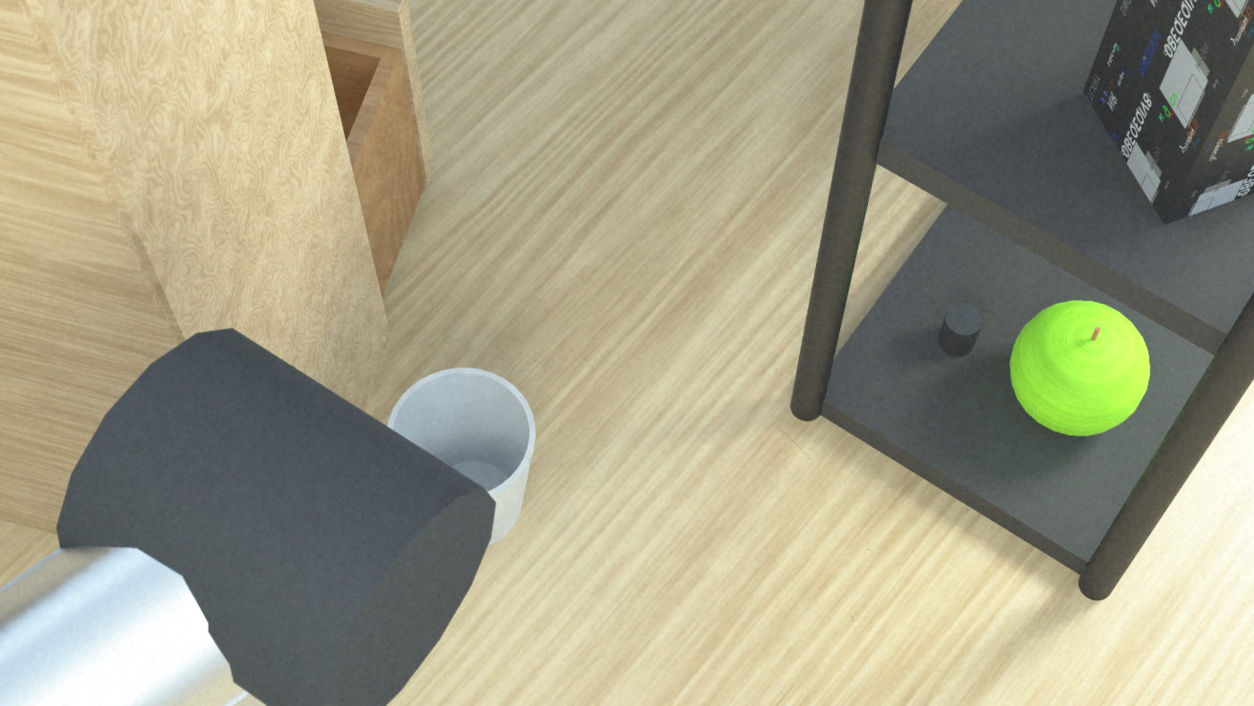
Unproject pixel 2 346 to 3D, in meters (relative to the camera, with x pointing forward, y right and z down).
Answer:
(0.757, -0.253, -0.003)

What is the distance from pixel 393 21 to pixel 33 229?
312 mm

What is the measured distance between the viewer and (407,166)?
101.1 centimetres

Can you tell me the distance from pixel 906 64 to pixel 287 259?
17.78 inches

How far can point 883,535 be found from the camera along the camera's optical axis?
969 mm

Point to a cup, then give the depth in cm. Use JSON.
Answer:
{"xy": [473, 433], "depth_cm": 96.1}

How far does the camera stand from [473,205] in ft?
3.480

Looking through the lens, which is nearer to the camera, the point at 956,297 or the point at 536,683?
the point at 536,683

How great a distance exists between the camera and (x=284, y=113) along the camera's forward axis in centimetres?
75.8

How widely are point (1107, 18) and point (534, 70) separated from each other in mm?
402

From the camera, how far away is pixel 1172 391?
0.988 meters

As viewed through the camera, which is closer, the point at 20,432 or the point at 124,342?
the point at 124,342

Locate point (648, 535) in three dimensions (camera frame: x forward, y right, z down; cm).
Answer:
(96.8, 1.1, 9.4)

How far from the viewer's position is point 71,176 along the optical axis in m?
0.609

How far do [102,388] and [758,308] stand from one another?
39.1 centimetres

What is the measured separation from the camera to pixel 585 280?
1.038 m

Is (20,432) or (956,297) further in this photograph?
(956,297)

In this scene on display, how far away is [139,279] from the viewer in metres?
0.664
